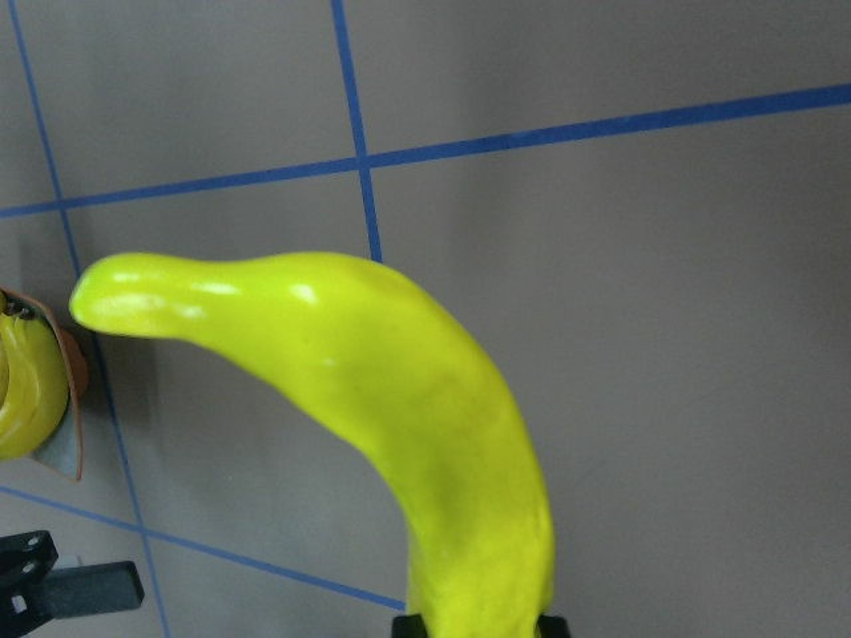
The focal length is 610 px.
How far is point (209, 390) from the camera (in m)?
0.621
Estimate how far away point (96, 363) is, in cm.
70.8
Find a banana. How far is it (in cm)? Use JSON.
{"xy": [353, 342], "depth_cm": 11.4}
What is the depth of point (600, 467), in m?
0.431
